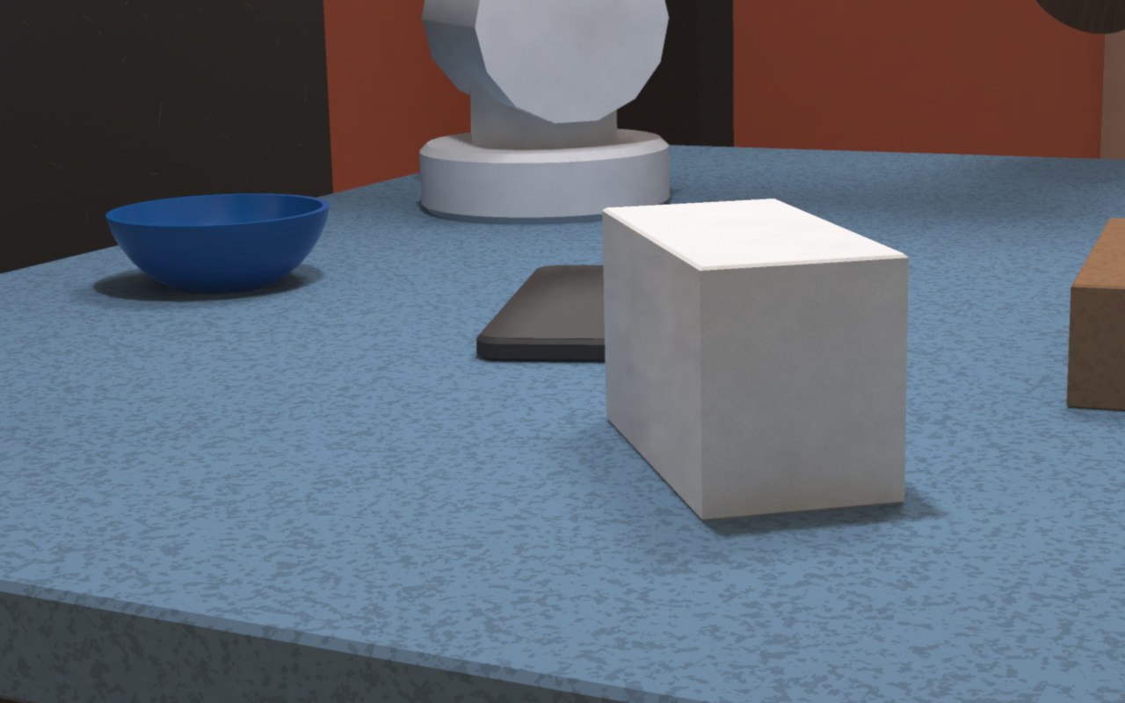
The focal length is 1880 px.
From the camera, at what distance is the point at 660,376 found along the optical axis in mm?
493

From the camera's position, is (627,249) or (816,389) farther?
(627,249)

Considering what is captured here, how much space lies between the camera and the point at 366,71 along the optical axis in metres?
3.319

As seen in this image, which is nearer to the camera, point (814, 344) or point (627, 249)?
point (814, 344)

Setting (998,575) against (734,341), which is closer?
(998,575)

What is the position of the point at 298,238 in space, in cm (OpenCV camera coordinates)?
(-10.8, -4.6, 76.5)

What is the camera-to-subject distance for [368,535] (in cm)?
45.9

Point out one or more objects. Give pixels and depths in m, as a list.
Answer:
- box [757, 356]: 0.456 m

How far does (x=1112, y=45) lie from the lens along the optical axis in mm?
4326

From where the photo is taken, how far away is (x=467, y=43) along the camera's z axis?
3.062 ft

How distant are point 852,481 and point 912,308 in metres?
0.255

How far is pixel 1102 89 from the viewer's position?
436.6 centimetres

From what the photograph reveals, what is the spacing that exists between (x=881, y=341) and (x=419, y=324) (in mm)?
275

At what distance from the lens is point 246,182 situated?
1.303 meters

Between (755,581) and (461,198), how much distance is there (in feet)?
1.792

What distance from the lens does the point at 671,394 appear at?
483 millimetres

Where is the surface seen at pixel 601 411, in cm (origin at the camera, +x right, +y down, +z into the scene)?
(1.2, 1.8, 57.1)

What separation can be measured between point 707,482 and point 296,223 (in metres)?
0.342
